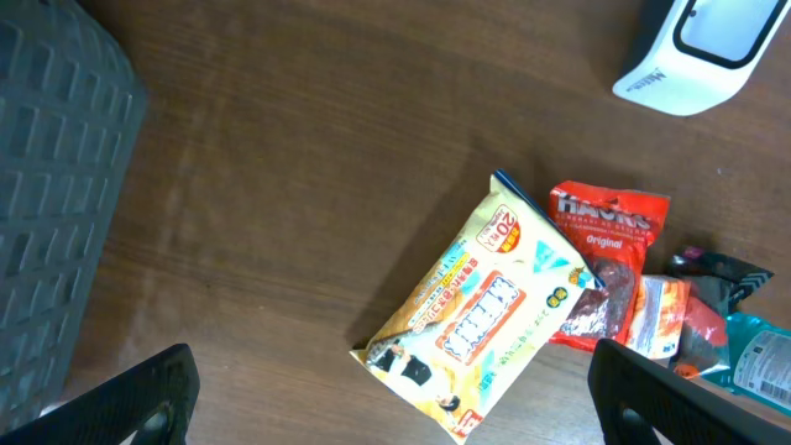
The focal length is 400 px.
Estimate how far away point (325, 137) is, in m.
0.373
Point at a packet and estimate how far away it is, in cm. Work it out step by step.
Location: (487, 307)
Edges: (401, 396), (551, 224)
Size in the image = sqrt((551 - 401)^2 + (396 - 224)^2) = 228 px
Actual size: about 19.9 cm
Distance = focal length * actual size / size in the image = 400 * 19.9 / 228 = 34.9 cm
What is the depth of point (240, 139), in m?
0.366
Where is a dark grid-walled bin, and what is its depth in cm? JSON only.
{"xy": [72, 94], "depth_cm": 24.5}
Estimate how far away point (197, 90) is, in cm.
36.1
